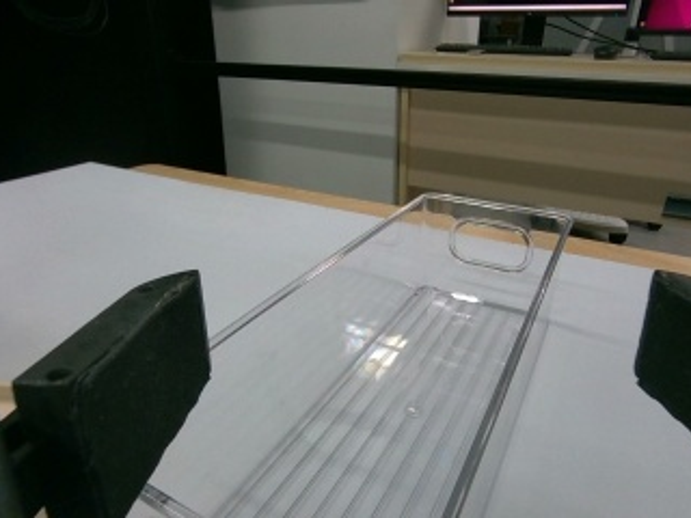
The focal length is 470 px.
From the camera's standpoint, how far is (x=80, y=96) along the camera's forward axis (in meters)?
1.424

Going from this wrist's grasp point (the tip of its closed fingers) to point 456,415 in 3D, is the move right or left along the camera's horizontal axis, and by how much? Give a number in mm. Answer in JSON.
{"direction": "right", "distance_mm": 38}

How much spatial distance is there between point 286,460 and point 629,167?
1358 millimetres

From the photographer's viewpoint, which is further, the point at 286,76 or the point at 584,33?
the point at 584,33

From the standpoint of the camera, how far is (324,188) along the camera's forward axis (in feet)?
5.771

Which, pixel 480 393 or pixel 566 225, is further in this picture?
pixel 566 225

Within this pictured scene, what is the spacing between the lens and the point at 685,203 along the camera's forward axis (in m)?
1.203

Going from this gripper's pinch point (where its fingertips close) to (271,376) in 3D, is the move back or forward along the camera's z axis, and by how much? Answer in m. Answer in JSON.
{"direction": "forward", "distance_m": 0.098}

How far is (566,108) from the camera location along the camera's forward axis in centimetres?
126.1

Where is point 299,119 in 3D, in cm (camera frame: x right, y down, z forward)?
(-16.3, -49.9, 169.6)

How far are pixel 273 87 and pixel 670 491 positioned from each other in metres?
1.717

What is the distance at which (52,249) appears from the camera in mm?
426

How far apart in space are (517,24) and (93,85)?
5.221 ft

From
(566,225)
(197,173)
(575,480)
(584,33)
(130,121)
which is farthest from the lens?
(584,33)

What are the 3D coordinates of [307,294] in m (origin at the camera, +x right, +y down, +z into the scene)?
(-0.017, 0.016, 0.218)

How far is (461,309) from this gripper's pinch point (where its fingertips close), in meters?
0.216

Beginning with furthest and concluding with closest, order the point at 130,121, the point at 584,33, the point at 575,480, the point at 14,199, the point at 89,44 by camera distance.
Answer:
the point at 584,33 → the point at 130,121 → the point at 89,44 → the point at 14,199 → the point at 575,480

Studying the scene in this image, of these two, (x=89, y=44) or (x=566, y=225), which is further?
(x=89, y=44)

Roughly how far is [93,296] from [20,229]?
0.187 meters

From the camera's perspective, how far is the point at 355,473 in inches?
7.86

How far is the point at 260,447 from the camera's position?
21.4 centimetres

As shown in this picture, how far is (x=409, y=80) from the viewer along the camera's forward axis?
1.143 m

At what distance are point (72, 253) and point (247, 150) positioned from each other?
1.521 meters

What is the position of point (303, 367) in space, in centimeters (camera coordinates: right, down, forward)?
(-2.0, 5.3, 23.0)

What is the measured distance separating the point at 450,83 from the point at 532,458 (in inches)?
41.06

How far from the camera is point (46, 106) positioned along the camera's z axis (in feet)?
4.478

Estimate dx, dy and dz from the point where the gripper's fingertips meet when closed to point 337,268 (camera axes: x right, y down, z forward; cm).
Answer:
(-2.0, -0.1, 12.6)
